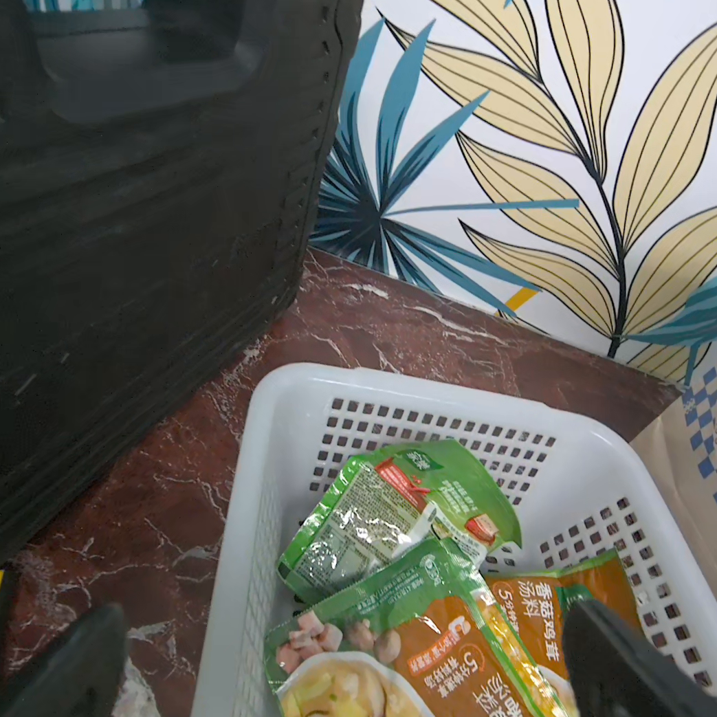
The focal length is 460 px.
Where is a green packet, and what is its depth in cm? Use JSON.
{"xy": [406, 493], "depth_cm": 32.5}
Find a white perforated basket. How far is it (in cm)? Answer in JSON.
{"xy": [575, 482], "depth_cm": 33.1}
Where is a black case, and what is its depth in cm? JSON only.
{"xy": [3, 203], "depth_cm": 15.7}
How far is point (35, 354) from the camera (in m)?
0.203
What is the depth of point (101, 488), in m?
0.311
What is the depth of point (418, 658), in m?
0.255
